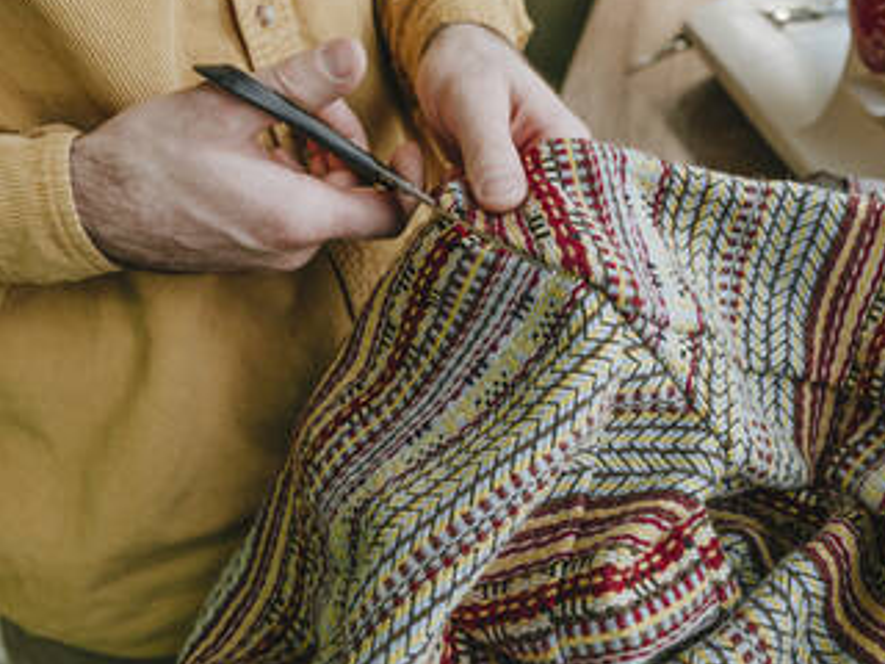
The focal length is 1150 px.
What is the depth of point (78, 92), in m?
0.495
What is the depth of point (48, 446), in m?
0.541
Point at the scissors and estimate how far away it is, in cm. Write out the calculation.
Position in the image: (344, 150)
Opposite edges: (197, 65), (560, 269)
Apparent size = sqrt((560 - 197)^2 + (269 - 65)^2) = 416 px
True size ≈ 16.7 cm
Depth = focal length * true size / apparent size = 1150 * 16.7 / 416 = 46.2 cm
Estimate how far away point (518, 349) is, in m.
0.422
